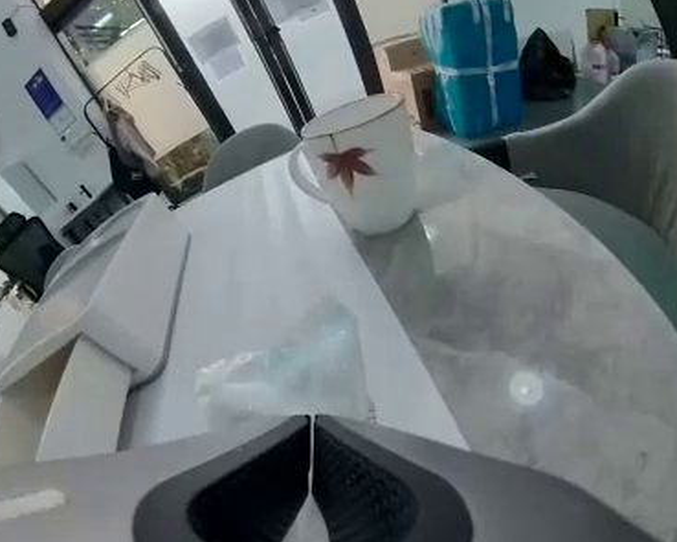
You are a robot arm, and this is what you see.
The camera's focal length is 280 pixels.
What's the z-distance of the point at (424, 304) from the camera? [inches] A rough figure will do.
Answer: approximately 6 inches
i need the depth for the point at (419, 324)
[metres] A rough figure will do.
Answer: approximately 0.15 metres
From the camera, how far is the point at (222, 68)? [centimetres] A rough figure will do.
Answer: approximately 200 centimetres
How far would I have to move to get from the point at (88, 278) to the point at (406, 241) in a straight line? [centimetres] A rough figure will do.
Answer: approximately 35 centimetres
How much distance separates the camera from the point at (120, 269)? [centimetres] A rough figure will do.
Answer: approximately 19 centimetres
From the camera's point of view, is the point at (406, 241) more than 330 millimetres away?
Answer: no
